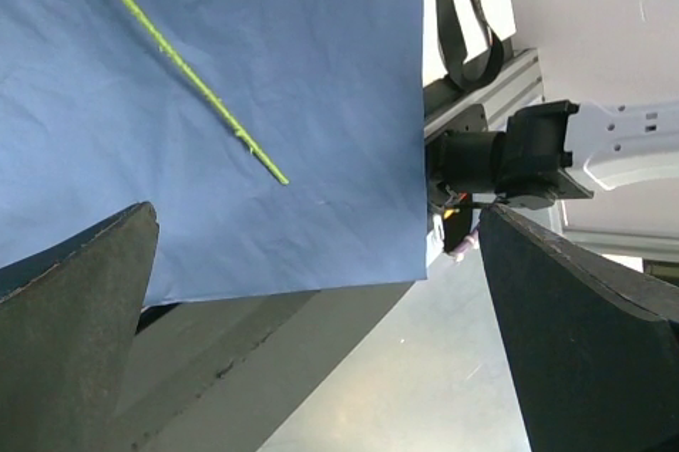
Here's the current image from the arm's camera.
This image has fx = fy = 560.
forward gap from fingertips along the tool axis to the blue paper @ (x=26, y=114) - 0.109 m
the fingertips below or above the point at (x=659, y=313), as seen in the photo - above
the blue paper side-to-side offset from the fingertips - left 0.147 m
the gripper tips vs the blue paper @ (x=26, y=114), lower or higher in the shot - lower
